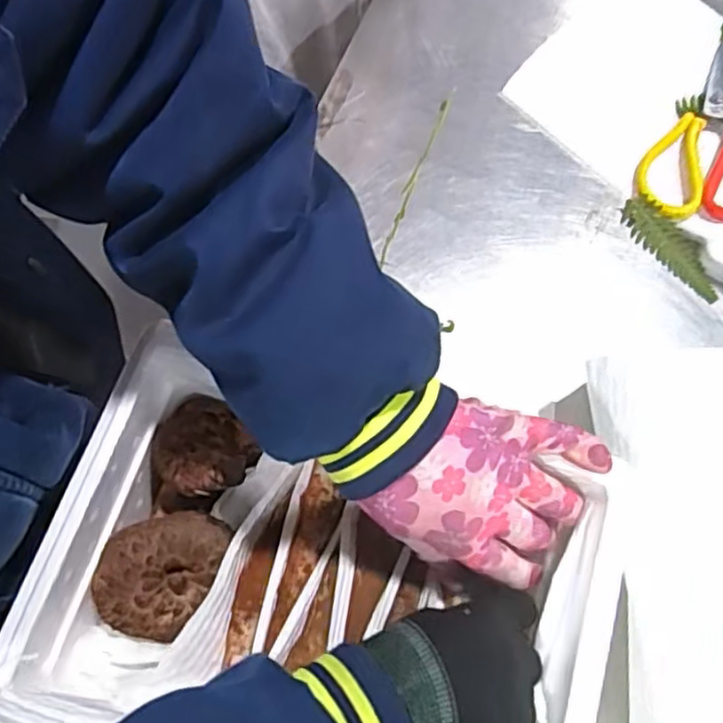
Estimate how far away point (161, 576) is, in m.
0.396
